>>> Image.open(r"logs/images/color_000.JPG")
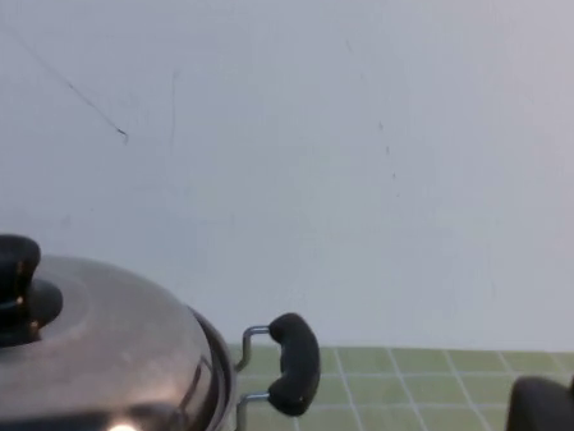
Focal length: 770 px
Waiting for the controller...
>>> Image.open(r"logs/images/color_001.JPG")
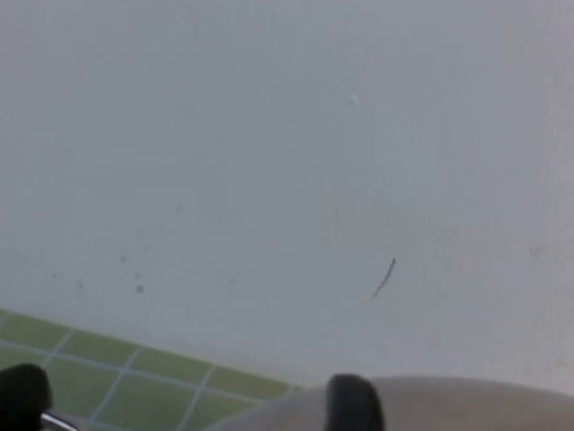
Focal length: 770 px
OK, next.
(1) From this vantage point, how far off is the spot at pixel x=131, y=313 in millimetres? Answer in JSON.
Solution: {"answer_mm": 432}
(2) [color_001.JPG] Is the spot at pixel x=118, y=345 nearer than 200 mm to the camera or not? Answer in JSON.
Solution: {"answer": false}
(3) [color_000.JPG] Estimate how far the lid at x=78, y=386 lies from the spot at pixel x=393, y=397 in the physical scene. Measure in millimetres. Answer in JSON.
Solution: {"answer_mm": 323}
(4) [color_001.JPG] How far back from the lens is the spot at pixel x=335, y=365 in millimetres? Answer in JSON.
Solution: {"answer_mm": 411}
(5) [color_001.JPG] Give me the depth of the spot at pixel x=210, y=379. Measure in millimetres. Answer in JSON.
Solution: {"answer_mm": 398}
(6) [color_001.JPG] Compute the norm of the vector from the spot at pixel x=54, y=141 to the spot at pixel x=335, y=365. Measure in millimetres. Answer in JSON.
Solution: {"answer_mm": 186}
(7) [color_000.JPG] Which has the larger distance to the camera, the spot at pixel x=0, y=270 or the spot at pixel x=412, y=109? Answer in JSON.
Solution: {"answer": "spot at pixel x=412, y=109"}
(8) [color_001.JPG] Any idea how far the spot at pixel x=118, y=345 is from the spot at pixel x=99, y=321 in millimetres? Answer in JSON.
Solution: {"answer_mm": 37}
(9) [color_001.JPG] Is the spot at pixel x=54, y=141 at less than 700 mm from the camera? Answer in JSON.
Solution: {"answer": true}
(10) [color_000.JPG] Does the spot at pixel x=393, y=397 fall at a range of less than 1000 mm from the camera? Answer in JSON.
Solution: {"answer": true}
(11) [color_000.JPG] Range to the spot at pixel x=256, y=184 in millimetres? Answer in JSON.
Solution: {"answer_mm": 591}
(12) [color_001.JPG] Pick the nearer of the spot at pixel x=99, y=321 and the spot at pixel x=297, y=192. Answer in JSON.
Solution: {"answer": "spot at pixel x=297, y=192"}
